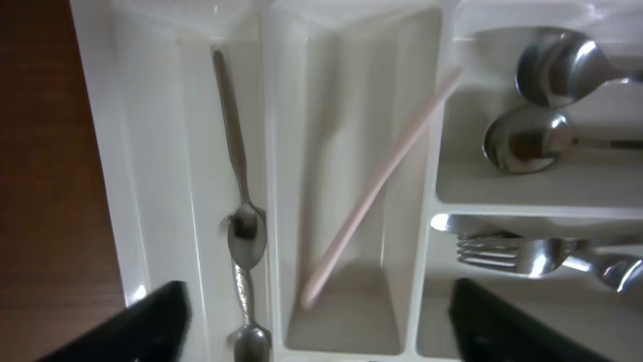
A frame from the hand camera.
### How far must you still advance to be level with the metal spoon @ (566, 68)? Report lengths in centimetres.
Approximately 12.3 cm.

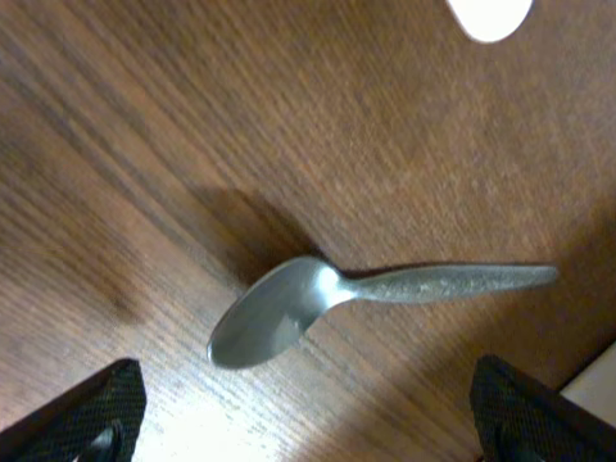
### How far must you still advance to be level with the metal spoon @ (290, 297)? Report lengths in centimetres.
Approximately 2.2 cm.

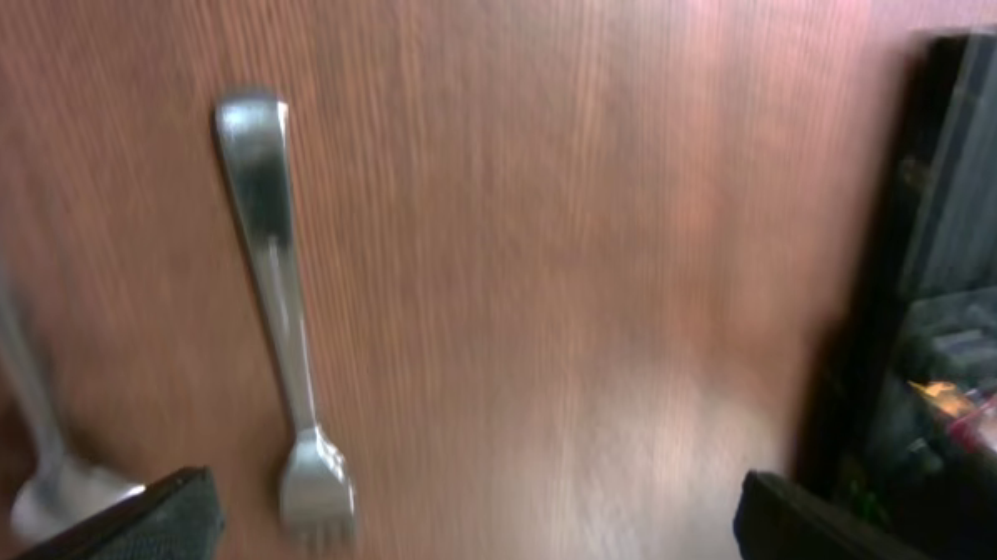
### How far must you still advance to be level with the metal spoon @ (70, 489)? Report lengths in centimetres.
Approximately 7.5 cm.

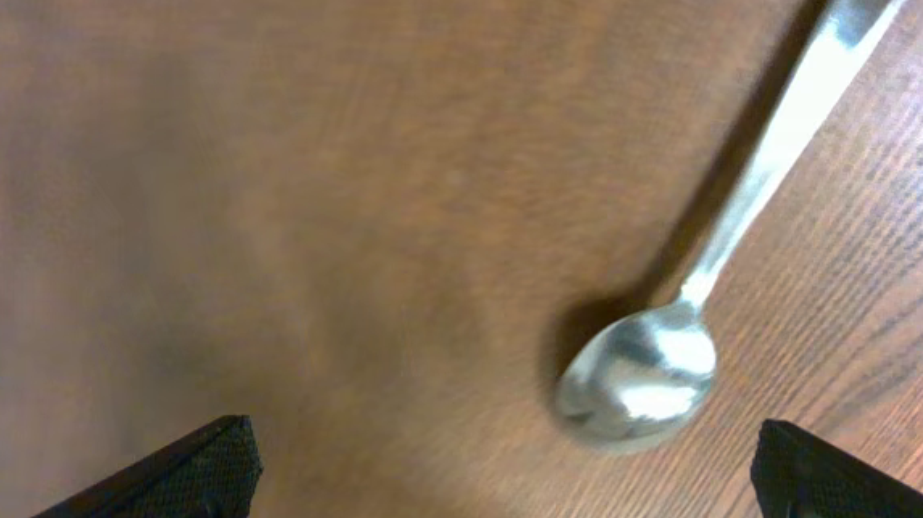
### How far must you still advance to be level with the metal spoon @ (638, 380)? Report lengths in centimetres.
Approximately 7.0 cm.

